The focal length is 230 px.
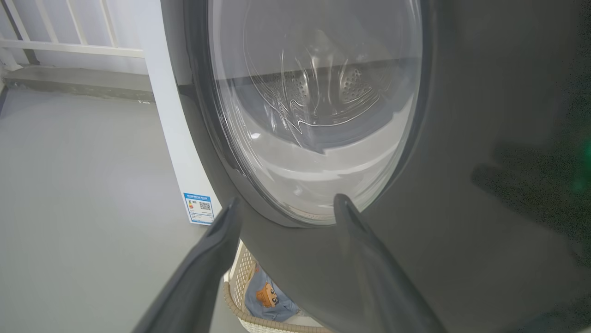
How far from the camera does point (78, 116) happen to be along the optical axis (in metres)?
0.993

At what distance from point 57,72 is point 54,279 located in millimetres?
1284

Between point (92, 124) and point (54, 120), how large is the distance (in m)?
0.172

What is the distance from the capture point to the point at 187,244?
1.861 ft

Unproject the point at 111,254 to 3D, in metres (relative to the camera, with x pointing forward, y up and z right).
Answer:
(0.523, -0.216, -0.433)

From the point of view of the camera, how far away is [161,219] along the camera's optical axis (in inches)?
24.35

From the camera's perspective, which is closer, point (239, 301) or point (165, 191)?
point (239, 301)

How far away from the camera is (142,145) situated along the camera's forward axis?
2.893 ft

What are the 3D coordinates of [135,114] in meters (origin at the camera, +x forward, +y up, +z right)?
(1.061, 0.225, -0.752)

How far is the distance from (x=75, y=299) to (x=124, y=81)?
1.125m

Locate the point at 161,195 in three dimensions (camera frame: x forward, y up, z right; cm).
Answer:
(68.8, -10.0, -40.4)

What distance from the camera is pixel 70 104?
3.517ft

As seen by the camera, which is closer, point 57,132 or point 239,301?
point 239,301

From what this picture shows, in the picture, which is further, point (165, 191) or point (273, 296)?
point (165, 191)

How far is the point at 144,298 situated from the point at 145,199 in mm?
301

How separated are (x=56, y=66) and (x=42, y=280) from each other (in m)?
1.333

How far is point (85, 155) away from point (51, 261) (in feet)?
1.461

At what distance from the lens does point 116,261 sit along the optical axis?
1.681 ft

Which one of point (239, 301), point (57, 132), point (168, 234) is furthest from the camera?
point (57, 132)

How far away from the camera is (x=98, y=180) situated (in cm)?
71.1

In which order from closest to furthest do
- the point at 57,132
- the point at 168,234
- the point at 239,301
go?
the point at 239,301 → the point at 168,234 → the point at 57,132

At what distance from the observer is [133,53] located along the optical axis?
41.90 inches

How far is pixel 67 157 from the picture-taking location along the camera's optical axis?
2.543ft
